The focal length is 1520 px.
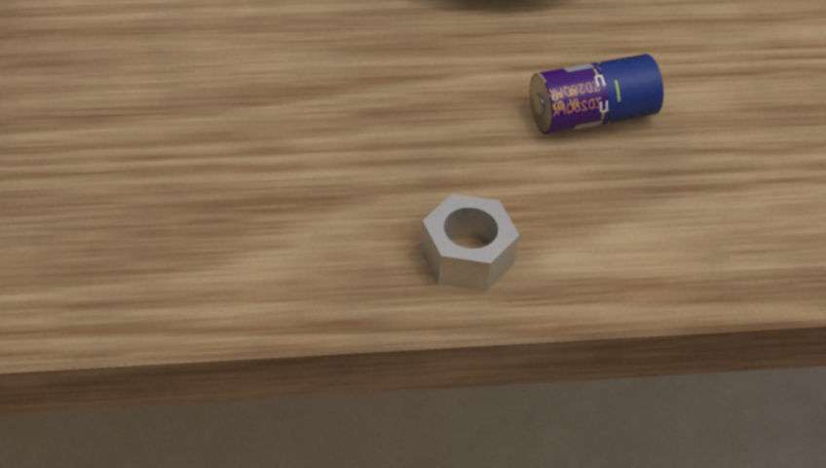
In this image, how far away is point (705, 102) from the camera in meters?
0.655

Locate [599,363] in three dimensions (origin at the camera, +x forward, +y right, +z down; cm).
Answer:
(58.0, 7.1, 4.9)

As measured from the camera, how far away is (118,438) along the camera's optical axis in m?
1.244

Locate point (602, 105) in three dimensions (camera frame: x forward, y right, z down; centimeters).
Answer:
(62.3, 7.8, -5.3)

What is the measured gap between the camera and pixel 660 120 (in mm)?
646

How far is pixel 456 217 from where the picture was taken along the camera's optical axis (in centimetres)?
58.5

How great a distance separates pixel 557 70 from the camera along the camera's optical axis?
62.6cm

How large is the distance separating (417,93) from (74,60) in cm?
14.7

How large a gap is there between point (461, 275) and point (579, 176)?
0.080 metres

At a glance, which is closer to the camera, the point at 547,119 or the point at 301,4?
the point at 547,119

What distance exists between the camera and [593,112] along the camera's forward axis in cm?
62.3

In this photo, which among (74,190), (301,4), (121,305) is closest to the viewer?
(121,305)

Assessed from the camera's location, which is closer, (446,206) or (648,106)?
(446,206)

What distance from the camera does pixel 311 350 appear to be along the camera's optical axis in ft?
1.820

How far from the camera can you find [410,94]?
2.121 feet

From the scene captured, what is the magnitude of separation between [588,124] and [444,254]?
102 millimetres

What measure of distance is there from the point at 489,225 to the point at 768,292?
0.111 meters
